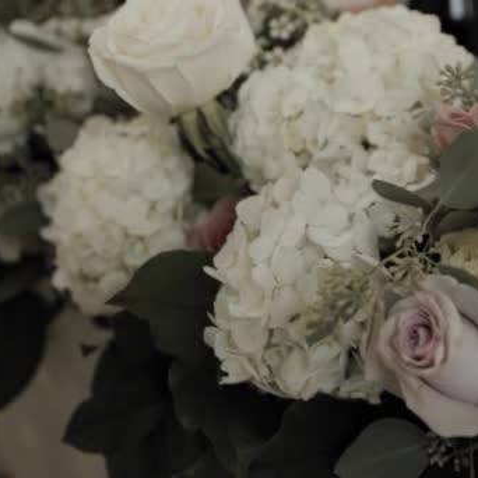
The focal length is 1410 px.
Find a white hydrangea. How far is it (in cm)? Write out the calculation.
Location: (348, 99)
Opposite edges: (239, 153), (463, 49)
Apparent span = √((463 − 239)² + (153 − 49)²) = 247 px
Real span ≈ 14.4 cm
Distance from the camera = focal length × real span ÷ apparent span = 1410 × 14.4 ÷ 247 = 82.2 cm
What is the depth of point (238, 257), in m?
0.73
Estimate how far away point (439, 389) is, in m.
0.67
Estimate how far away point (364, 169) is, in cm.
76.8
